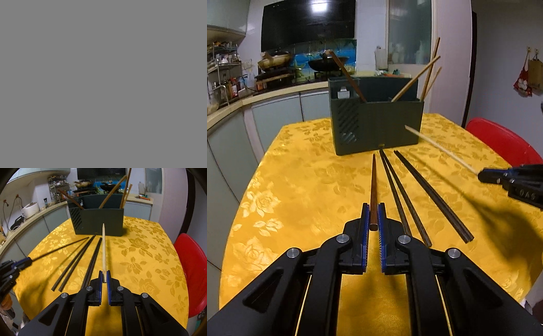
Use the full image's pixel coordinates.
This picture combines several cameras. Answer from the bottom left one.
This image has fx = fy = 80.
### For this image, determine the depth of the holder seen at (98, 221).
27.5 cm

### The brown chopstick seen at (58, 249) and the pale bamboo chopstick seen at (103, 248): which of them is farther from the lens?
The brown chopstick

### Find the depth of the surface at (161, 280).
16.3 cm

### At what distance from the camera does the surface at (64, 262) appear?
23.0 cm

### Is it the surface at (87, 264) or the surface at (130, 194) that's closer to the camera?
The surface at (87, 264)

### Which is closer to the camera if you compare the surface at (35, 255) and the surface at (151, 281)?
The surface at (151, 281)

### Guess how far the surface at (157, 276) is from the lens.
17.4 cm

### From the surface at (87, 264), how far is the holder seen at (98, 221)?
16.4 cm

